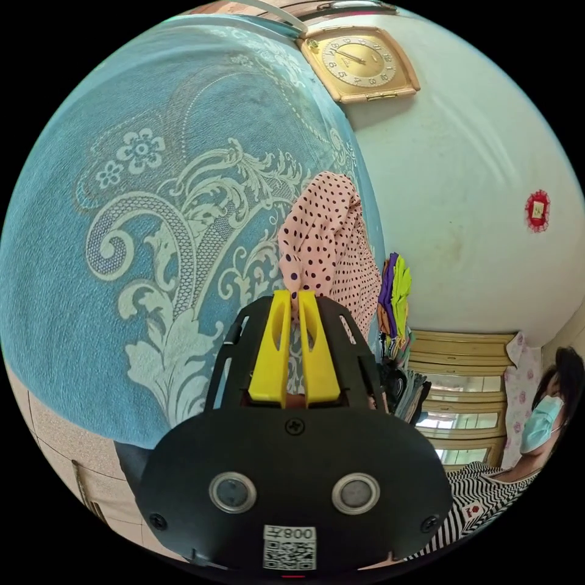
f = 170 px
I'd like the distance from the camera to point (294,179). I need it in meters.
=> Around 0.222 meters.
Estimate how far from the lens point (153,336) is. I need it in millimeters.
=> 91 millimeters from the camera.
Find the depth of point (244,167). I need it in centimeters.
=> Estimated at 14.8 centimeters.
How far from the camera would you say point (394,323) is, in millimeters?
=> Roughly 856 millimeters from the viewpoint.
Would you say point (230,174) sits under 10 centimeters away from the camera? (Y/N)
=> N
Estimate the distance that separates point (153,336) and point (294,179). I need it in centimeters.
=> Close to 26.0 centimeters.
